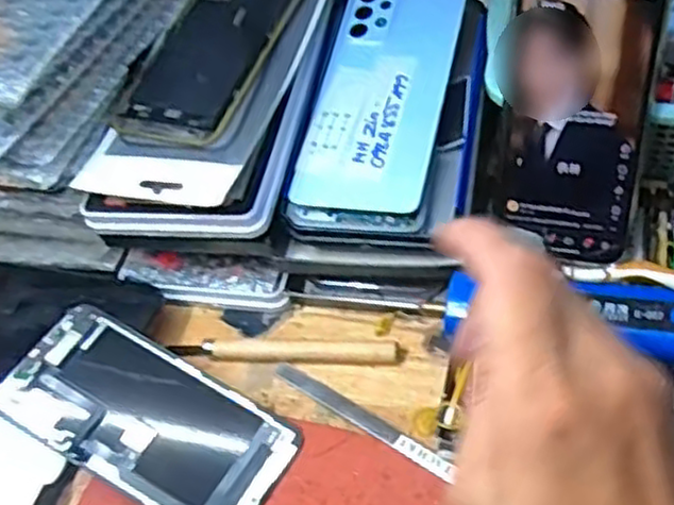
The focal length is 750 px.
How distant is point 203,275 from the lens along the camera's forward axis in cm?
44.3

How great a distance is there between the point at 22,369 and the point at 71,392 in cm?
2.6

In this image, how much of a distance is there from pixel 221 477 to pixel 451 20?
275mm

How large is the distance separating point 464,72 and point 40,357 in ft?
0.874

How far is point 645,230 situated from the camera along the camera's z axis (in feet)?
1.346

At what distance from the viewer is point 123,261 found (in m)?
0.456

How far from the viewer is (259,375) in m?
0.412

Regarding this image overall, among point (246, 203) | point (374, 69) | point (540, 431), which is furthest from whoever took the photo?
point (374, 69)

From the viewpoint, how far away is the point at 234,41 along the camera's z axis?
0.421 meters

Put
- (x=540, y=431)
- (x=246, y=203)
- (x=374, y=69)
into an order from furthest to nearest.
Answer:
1. (x=374, y=69)
2. (x=246, y=203)
3. (x=540, y=431)

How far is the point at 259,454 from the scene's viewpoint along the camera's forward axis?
376mm

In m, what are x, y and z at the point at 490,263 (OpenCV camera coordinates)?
(0.048, 0.003, 0.229)

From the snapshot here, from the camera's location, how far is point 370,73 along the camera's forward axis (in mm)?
428

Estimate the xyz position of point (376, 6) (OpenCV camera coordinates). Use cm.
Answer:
(2.5, -14.2, 44.8)

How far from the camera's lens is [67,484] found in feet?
1.296

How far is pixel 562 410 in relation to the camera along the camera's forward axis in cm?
20.8

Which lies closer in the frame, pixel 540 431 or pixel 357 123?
pixel 540 431

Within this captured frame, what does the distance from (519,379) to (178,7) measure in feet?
1.084

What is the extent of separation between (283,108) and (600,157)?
169 millimetres

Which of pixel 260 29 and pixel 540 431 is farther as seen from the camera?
pixel 260 29

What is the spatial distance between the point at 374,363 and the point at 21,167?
0.197 meters

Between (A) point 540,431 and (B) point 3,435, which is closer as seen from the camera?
(A) point 540,431

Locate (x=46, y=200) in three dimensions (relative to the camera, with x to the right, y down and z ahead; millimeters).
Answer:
(-149, -26, 423)
